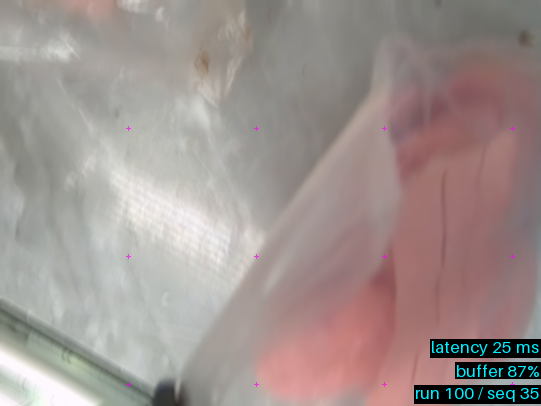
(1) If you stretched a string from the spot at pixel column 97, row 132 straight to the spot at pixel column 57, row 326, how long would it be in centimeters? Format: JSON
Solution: {"answer_cm": 8.4}
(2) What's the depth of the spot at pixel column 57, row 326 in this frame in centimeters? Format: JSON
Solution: {"answer_cm": 23.5}
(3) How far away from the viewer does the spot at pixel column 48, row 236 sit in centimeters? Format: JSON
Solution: {"answer_cm": 22.4}
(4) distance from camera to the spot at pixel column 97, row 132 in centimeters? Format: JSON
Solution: {"answer_cm": 21.2}
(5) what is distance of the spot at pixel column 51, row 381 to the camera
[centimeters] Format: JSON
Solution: {"answer_cm": 24.4}
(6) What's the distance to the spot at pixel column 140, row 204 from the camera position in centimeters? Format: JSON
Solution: {"answer_cm": 21.9}
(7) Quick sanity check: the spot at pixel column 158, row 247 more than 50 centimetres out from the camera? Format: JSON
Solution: {"answer": false}
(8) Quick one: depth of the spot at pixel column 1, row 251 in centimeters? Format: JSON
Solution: {"answer_cm": 22.7}
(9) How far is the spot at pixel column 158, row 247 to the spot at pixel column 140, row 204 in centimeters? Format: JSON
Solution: {"answer_cm": 1.8}
